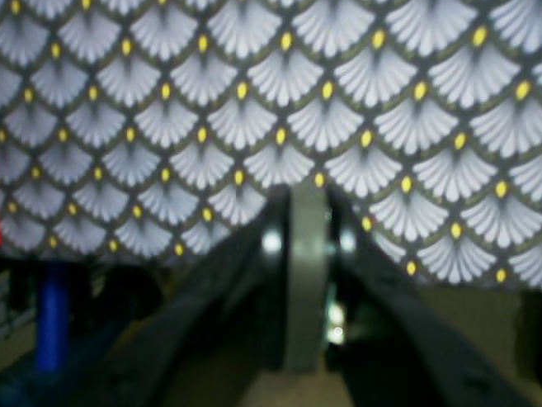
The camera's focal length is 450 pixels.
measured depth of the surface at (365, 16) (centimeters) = 18.5
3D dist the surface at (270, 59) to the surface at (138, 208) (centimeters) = 10.2
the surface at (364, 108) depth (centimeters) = 19.3
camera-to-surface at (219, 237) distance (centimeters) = 23.0
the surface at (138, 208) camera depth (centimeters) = 23.8
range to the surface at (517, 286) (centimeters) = 19.1
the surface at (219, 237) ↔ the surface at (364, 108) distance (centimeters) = 9.5
